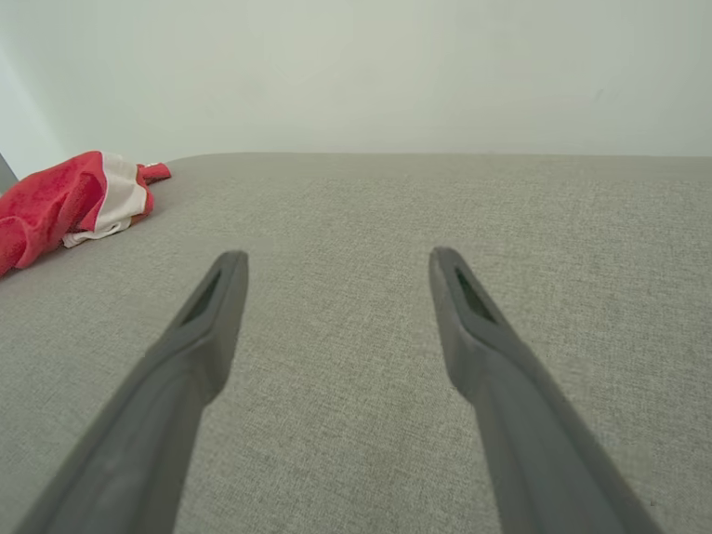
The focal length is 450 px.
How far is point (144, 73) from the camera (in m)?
0.789
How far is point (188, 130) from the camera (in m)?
0.813
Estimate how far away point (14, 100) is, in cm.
100.0
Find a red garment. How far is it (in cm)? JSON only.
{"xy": [78, 200], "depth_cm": 40.9}
